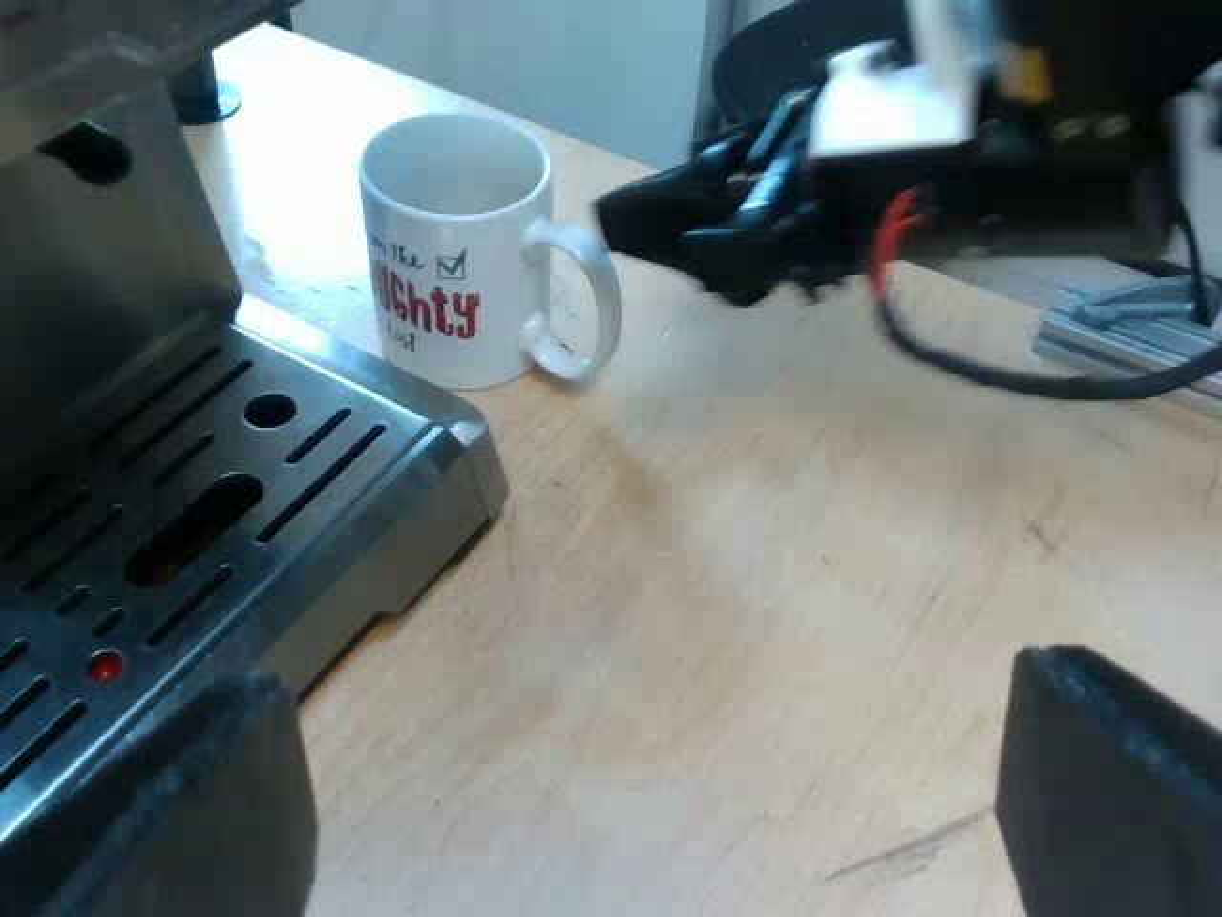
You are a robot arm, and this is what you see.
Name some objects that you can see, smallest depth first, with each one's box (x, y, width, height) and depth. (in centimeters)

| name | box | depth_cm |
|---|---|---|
| silver espresso machine | [0, 0, 506, 860] | 39.9 |
| white mug | [359, 115, 263, 275] | 45.7 |
| black chair | [712, 0, 199, 124] | 107.4 |

